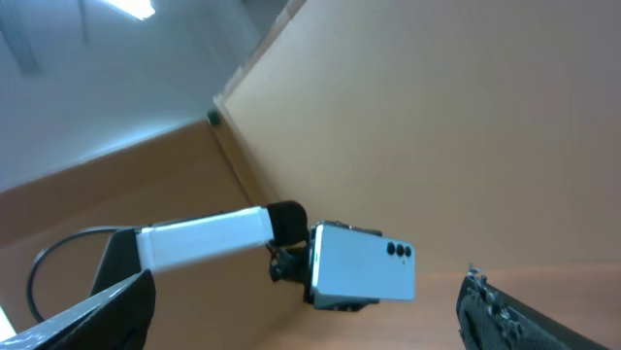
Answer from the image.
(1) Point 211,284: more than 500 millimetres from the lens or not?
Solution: Yes.
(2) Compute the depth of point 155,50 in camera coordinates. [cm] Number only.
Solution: 259.4
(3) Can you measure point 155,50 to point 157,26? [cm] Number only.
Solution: 22.0
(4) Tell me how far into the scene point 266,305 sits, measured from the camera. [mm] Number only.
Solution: 1037
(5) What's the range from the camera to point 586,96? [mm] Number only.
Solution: 479
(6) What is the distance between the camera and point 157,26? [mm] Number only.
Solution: 2638
